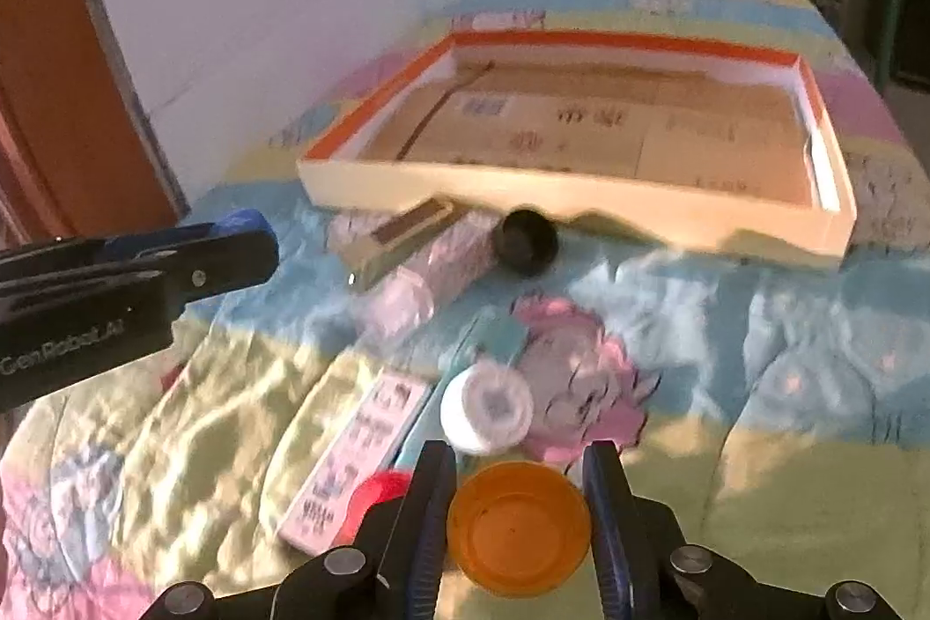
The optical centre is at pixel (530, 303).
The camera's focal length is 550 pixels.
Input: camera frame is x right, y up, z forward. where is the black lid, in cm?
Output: [0.1, 3.3, 24.1]
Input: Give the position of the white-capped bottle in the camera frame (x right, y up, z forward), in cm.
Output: [-1.1, -2.9, 17.9]
